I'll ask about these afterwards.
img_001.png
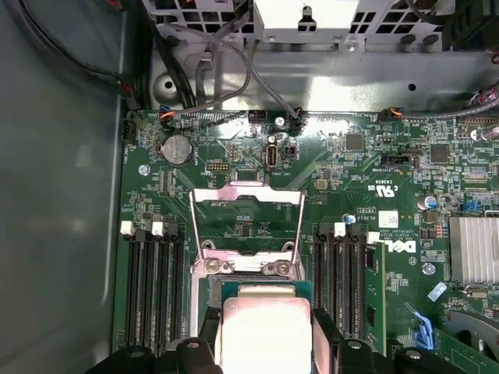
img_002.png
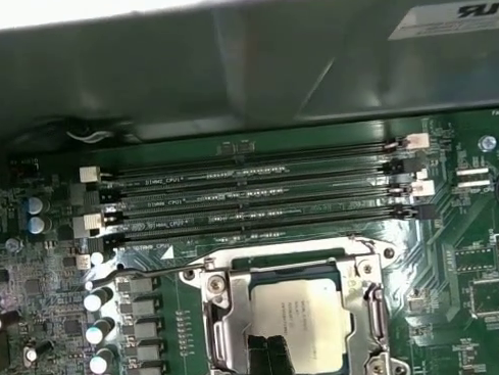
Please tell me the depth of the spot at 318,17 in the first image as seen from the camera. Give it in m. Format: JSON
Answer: {"estimate_m": 0.137}
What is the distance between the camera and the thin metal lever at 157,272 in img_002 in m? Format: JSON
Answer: {"estimate_m": 0.187}
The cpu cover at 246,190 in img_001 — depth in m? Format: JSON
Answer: {"estimate_m": 0.163}
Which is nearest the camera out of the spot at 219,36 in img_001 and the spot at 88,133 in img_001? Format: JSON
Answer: {"estimate": "spot at 88,133 in img_001"}
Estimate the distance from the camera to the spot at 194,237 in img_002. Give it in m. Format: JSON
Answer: {"estimate_m": 0.189}
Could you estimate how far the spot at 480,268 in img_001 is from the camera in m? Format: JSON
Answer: {"estimate_m": 0.193}
